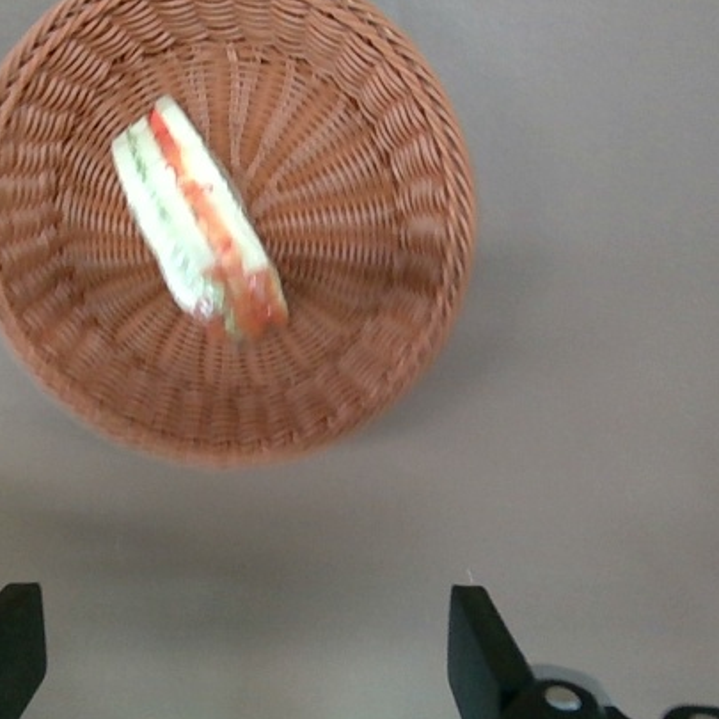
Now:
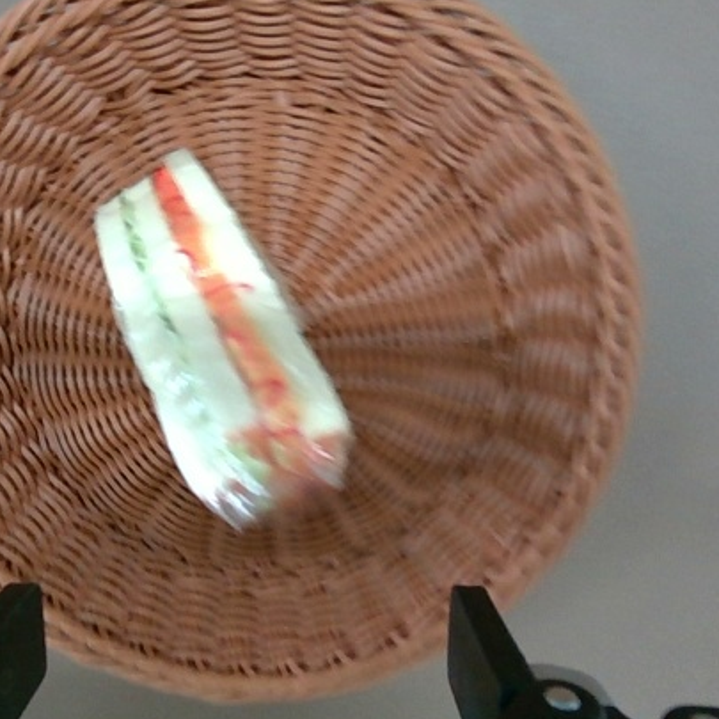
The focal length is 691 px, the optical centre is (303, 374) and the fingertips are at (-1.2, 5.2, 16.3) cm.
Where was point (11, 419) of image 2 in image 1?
[65, 289]
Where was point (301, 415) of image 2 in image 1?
[242, 259]
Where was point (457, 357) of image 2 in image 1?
[366, 232]
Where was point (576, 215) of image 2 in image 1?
[427, 128]
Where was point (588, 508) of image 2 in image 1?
[447, 326]
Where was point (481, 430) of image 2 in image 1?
[386, 283]
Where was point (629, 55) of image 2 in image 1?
[476, 7]
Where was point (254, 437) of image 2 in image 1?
[215, 273]
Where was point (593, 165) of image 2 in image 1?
[435, 94]
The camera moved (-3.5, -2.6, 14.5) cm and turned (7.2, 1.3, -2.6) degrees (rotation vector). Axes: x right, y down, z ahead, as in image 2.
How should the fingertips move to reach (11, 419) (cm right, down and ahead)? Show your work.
Match in image 1: (65, 289)
Lens distortion: small
Without the rotation = (65, 289) rotated by (-7.2, -1.3, 2.6) degrees = (52, 365)
Parallax in y = 365 - 419 = -54 px
Pixels from centre = 365 - 374 = -9 px
Depth = (focal length × move down - pixels from centre × move ahead) / parallax = (691 × (-2.6) - (-9) × 14.5) / (-54) = (-1796.6 - (-130.5)) / (-54) = -1666.1 / (-54) = 30.9 cm
Right of the camera = (x - centre x) × depth / focal length = (11 - 303) × 30.9 / 691 = -13.1 cm
Down from the camera = (y - centre y) × depth / focal length = (419 - 374) × 30.9 / 691 = 2.0 cm
From the fingertips = (right, down, depth) - fingertips = (-13.1, 2.0, 30.9) - (-1.2, 5.2, 16.3) = (-11.9, -3.2, 14.6) cm
Between the fingers? no
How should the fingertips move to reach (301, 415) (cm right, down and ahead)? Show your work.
Match in image 1: (242, 259)
Lens distortion: small
Without the rotation = (242, 259) rotated by (-7.2, -1.3, 2.6) degrees = (230, 344)
Parallax in x = 230 - 301 = -71 px
Pixels from centre = 230 - 303 = -73 px
Depth = (focal length × move right - pixels from centre × move ahead) / parallax = (691 × (-3.5) - (-73) × 14.5) / (-71) = (-2418.5 - (-1058.5)) / (-71) = -1360 / (-71) = 19.2 cm
Right of the camera = (x - centre x) × depth / focal length = (301 - 303) × 19.2 / 691 = -0.1 cm
Down from the camera = (y - centre y) × depth / focal length = (415 - 374) × 19.2 / 691 = 1.1 cm
From the fingertips = (right, down, depth) - fingertips = (-0.1, 1.1, 19.2) - (-1.2, 5.2, 16.3) = (1.1, -4.1, 2.9) cm
Between the fingers? no
